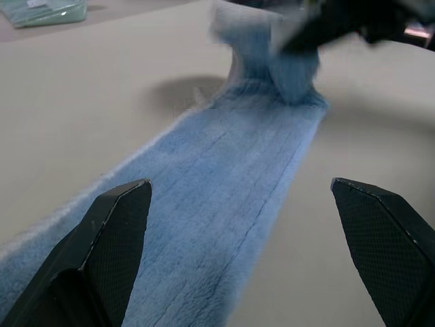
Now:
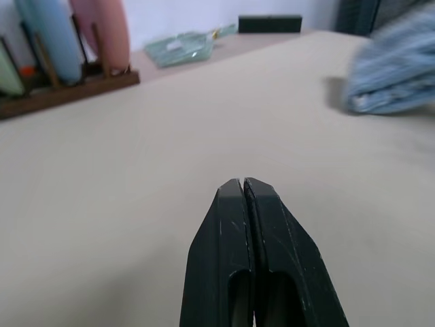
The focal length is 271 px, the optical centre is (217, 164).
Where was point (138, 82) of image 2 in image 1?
out of view
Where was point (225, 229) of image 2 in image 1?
on the gripper
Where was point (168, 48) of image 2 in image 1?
[30, 4]
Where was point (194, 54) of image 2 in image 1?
[63, 14]
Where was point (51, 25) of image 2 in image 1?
out of view
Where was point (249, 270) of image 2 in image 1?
on the gripper
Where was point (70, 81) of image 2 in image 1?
out of view
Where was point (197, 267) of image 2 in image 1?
on the gripper
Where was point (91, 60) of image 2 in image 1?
out of view
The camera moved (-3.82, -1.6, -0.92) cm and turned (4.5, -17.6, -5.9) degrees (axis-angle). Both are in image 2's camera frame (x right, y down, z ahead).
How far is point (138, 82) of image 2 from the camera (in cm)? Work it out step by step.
Match in image 1: out of view, so can't triangulate
Depth by eye ≈ 45.2 cm
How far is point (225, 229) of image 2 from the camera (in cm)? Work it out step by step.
Match in image 1: it moves with the camera, so can't triangulate
Depth by eye ≈ 6.7 cm
